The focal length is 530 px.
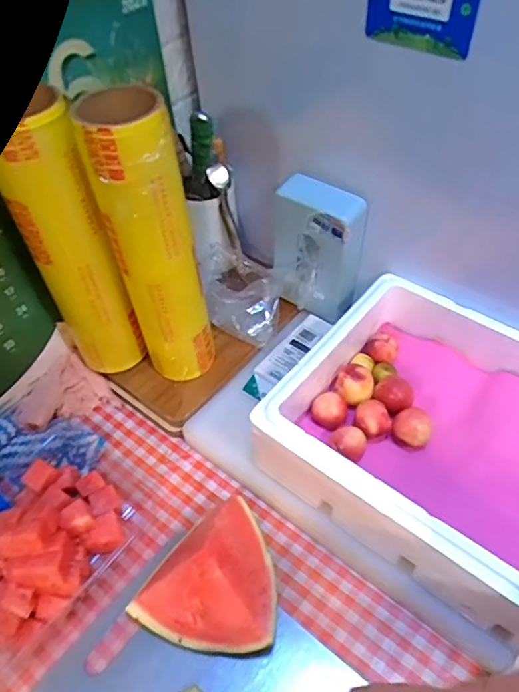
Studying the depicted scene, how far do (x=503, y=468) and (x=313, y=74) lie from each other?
1.663 feet

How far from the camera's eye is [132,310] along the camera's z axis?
27.04 inches

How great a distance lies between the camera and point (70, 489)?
641 millimetres

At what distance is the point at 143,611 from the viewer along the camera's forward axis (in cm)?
54.1

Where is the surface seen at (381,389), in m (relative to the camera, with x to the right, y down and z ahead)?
(0.149, 0.053, 0.645)

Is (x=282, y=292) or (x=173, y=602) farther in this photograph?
(x=282, y=292)

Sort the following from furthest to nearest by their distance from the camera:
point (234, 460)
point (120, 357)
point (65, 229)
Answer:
point (120, 357) → point (234, 460) → point (65, 229)

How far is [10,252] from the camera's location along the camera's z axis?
67.1 centimetres

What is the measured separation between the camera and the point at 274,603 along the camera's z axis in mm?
553

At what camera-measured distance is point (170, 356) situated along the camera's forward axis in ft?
2.317

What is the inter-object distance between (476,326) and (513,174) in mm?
179

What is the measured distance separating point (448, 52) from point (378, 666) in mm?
605

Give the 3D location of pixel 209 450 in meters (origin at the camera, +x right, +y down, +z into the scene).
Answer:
(-0.065, 0.136, 0.690)

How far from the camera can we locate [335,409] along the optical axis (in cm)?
63.4

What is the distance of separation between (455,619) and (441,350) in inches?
12.61

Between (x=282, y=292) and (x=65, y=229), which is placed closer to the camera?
(x=65, y=229)

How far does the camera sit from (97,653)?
1.827ft

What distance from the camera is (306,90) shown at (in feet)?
2.168

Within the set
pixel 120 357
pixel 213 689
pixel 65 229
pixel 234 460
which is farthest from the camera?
pixel 120 357

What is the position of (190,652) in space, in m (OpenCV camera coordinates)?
(-0.071, 0.314, 0.542)

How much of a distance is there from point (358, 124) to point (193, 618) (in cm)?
58.6

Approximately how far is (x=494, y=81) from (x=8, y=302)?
61.2cm

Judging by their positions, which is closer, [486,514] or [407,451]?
[486,514]
